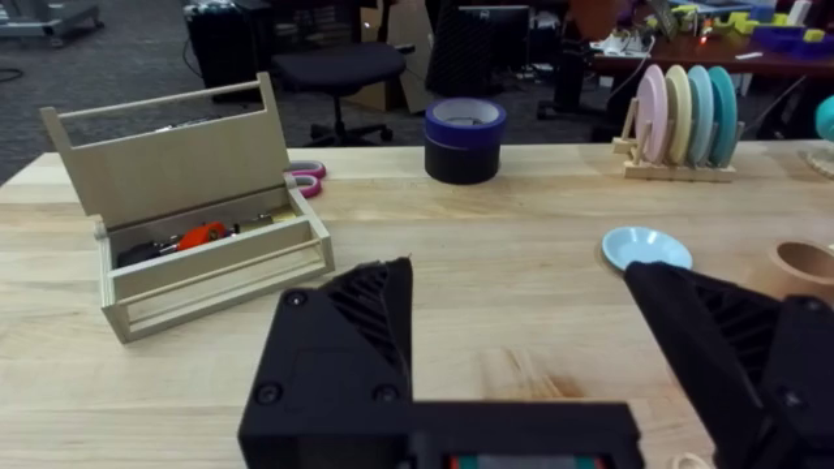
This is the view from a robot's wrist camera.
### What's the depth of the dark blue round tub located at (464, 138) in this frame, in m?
Approximately 0.541m.

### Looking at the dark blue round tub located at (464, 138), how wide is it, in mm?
About 89mm across.

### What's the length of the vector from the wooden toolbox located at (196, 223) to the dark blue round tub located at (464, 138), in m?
My estimate is 0.299m.

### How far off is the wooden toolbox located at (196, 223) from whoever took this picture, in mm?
It's about 469mm away.

